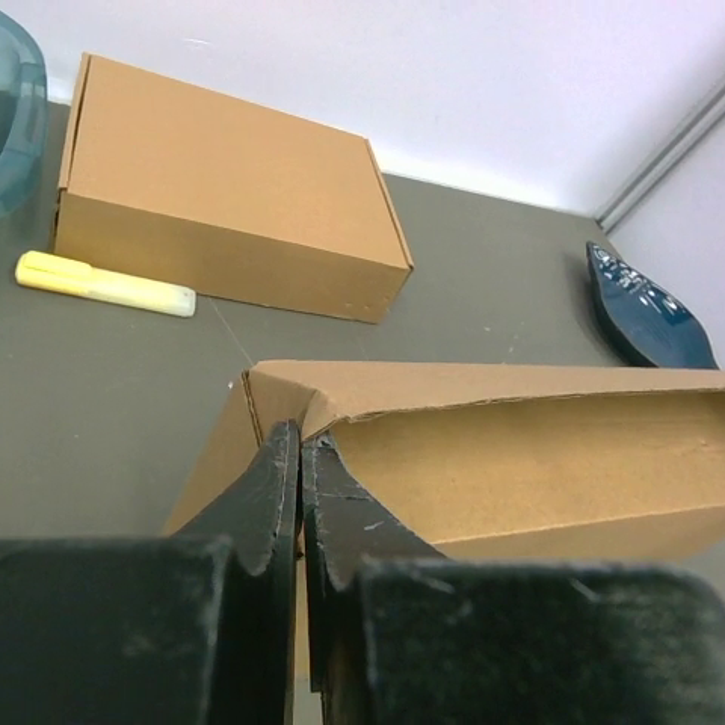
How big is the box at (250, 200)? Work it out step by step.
Physical size ~ 25.9 cm
Edges: (63, 152), (404, 241)
Size in the image = sqrt((404 - 63)**2 + (241 - 152)**2) = 352 px
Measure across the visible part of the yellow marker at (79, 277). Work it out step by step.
Physical size ~ 11.8 cm
Edges: (16, 265), (195, 301)
Size in the image = sqrt((195 - 16)**2 + (301 - 265)**2) = 183 px
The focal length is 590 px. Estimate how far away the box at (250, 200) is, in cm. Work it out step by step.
Distance = focal length * physical size / size in the image = 590 * 25.9 / 352 = 43.4 cm
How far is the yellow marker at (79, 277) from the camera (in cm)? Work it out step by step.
Distance = focal length * physical size / size in the image = 590 * 11.8 / 183 = 38.0 cm
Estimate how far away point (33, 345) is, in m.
0.362
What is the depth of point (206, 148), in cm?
44.8
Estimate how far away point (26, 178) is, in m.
0.334
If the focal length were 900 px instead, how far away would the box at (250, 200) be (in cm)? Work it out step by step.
Distance = focal length * physical size / size in the image = 900 * 25.9 / 352 = 66.2 cm
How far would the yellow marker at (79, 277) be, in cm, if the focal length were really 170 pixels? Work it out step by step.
Distance = focal length * physical size / size in the image = 170 * 11.8 / 183 = 11.0 cm
